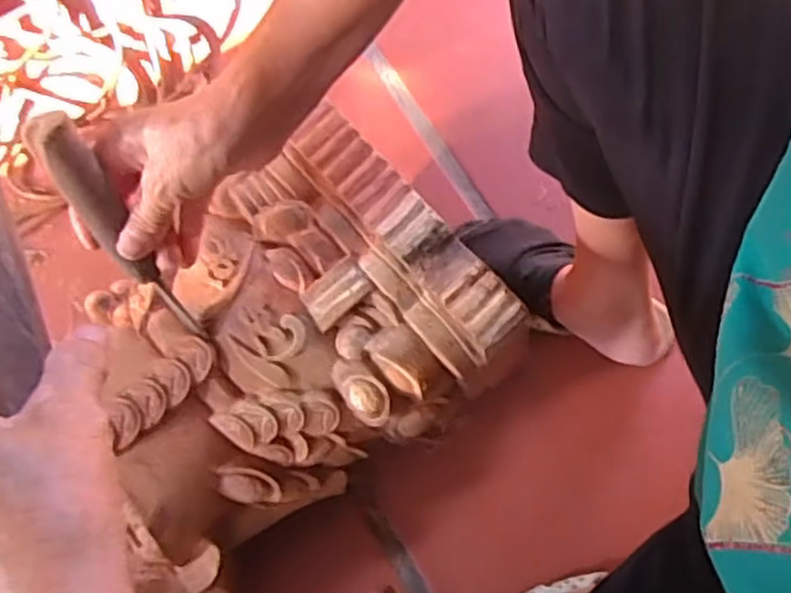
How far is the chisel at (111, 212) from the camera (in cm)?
44.2
